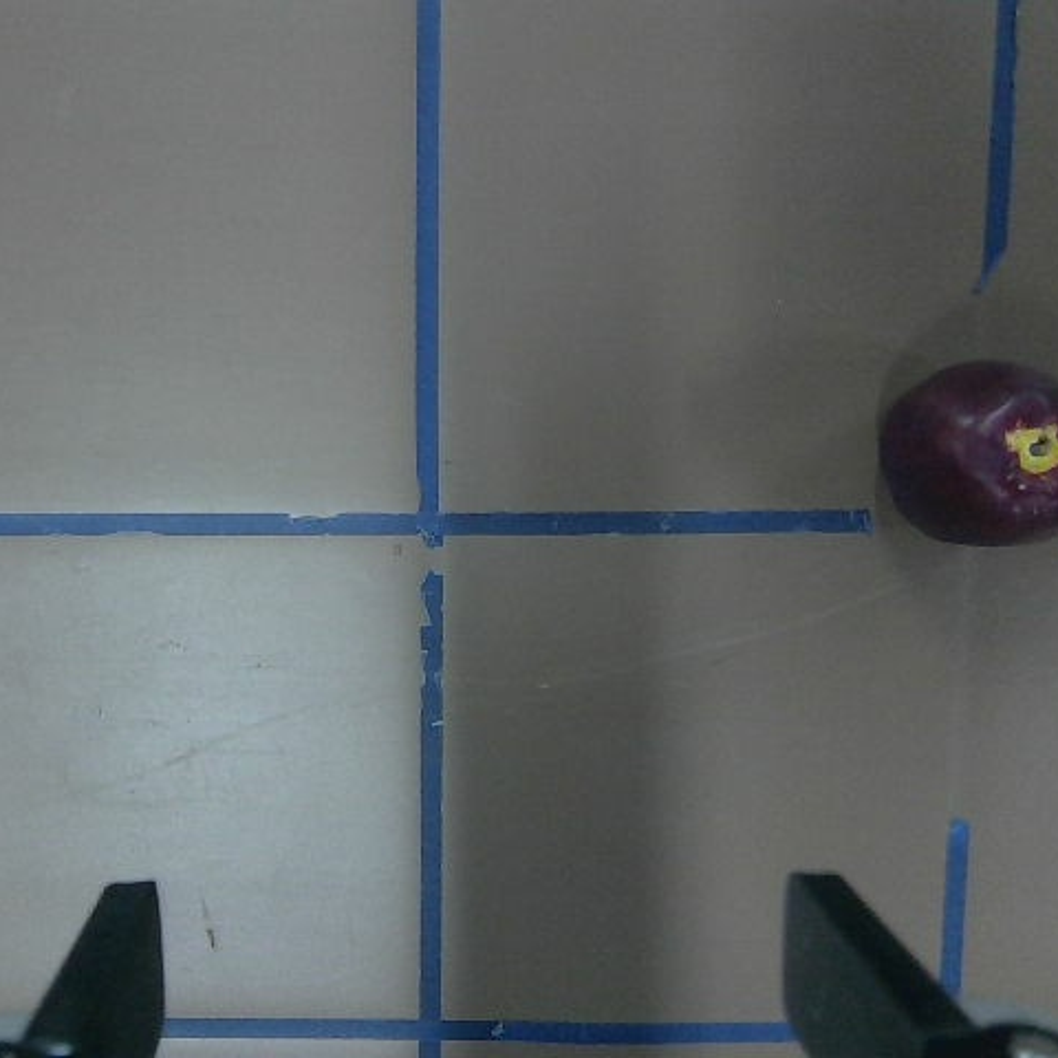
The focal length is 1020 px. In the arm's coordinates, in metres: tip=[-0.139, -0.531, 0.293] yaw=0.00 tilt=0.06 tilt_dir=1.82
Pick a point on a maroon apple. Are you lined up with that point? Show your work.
Maroon apple: pixel (986, 439)
Spot straight below the gripper: (430, 623)
Gap right in the picture ≈ 0.204 m
Gap up in the picture ≈ 0.076 m
Picture right, in the arm's axes = (cos(yaw), sin(yaw)) = (cos(0.00), sin(0.00)) = (1.000, 0.000)
Picture up, in the arm's axes = (-sin(yaw), cos(yaw)) = (0.000, 1.000)
Move = gap right × picture right + gap up × picture up = 0.204 × (1.000, 0.000) + 0.076 × (0.000, 1.000) = (0.204, 0.076) m
Target = tip + move = (-0.139, -0.531) + (0.204, 0.076) = (0.065, -0.455) m
Length of the move = √(0.204² + 0.076²) = 0.218 m
Lined up (within 0.02 m)? 0.218 ≥ 0.02, so no
